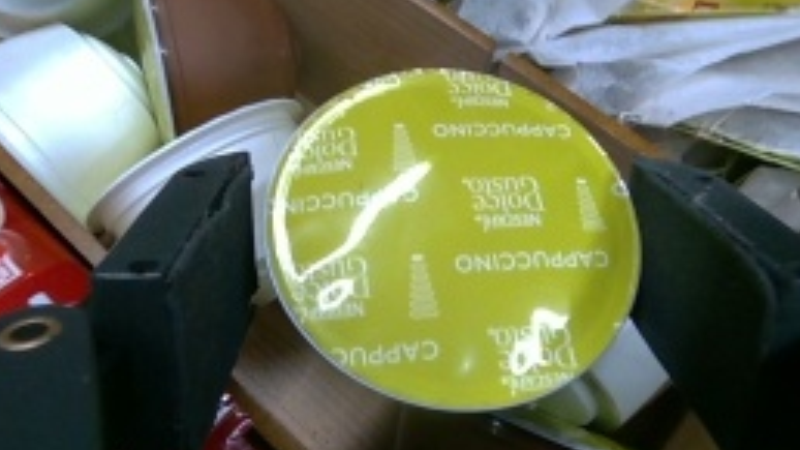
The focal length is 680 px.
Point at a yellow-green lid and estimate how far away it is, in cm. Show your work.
Location: (457, 249)
Opposite edges: (268, 238), (637, 238)
Size in pixels = 637 - 268 = 369 px
Actual size ≈ 4.6 cm
Depth = focal length * actual size / size in pixels = 680 * 4.6 / 369 = 8.5 cm
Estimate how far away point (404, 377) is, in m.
0.073
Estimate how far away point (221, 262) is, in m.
0.079
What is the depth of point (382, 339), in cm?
7.5
